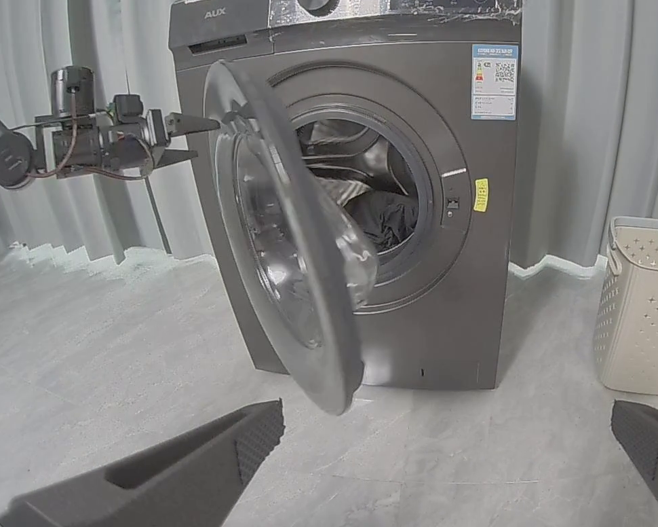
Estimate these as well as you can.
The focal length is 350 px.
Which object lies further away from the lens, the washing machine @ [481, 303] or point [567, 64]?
point [567, 64]
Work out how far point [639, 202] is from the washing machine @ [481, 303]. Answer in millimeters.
856
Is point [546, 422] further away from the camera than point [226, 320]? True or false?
False.
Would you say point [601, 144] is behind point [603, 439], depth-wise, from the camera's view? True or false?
True.
